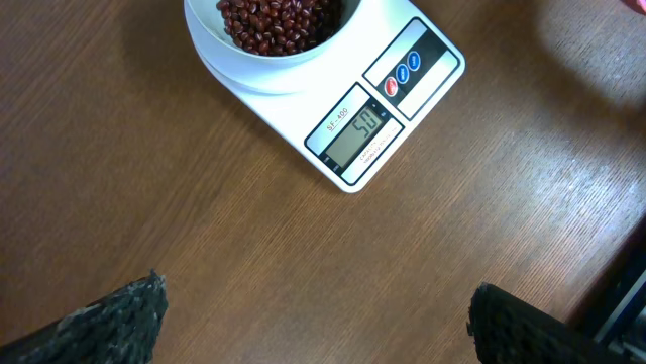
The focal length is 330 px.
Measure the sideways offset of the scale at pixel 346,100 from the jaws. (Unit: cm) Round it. right: 2cm
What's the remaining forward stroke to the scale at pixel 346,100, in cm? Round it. 20cm
